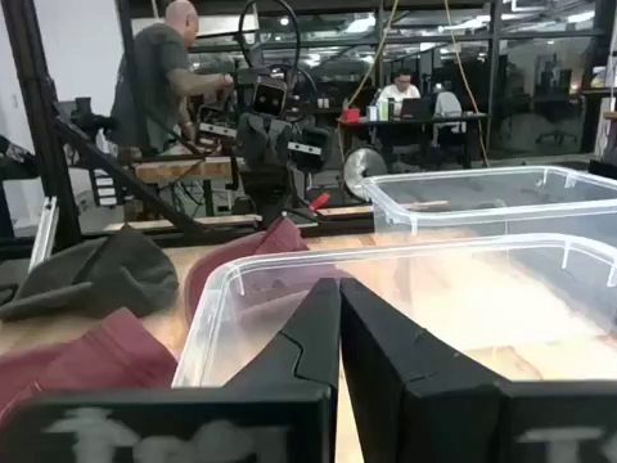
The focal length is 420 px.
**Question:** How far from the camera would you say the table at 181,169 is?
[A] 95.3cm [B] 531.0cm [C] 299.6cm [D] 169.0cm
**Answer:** D

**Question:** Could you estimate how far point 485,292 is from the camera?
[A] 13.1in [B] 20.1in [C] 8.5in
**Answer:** A

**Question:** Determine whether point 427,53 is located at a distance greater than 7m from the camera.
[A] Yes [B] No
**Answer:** B

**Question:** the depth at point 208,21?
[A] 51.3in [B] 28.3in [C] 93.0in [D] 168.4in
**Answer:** D

